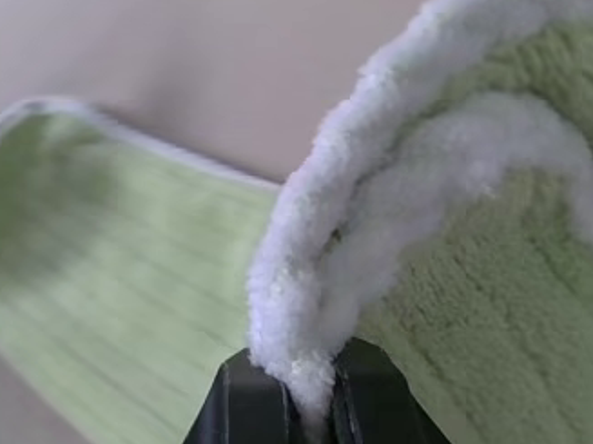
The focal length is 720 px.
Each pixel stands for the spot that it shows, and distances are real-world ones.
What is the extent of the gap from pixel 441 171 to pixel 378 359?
0.03 meters

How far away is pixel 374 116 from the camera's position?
0.278ft

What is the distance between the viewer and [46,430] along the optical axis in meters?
0.27

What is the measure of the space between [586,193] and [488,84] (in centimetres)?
2.5

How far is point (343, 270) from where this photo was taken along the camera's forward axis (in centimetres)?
8.5

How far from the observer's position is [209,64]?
333 mm

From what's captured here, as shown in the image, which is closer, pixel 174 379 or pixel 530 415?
pixel 530 415

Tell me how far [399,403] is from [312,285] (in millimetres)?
16

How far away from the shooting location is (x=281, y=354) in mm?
75

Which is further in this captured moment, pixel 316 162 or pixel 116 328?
pixel 116 328

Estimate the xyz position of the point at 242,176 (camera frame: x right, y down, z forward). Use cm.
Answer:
(-2.1, -1.7, 28.1)

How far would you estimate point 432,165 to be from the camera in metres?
0.09

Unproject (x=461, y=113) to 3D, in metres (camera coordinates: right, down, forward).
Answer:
(0.021, -0.014, 0.095)

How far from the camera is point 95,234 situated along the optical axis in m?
0.31

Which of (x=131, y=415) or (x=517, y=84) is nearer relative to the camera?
(x=517, y=84)

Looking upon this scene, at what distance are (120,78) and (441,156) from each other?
29.8 centimetres

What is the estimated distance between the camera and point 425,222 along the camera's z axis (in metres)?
0.09

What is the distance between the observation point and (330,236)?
8.4 cm

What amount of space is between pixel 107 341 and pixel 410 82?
0.696 ft

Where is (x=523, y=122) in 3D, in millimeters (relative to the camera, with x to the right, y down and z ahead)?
(30, -13, 100)

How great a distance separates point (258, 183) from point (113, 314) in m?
0.08
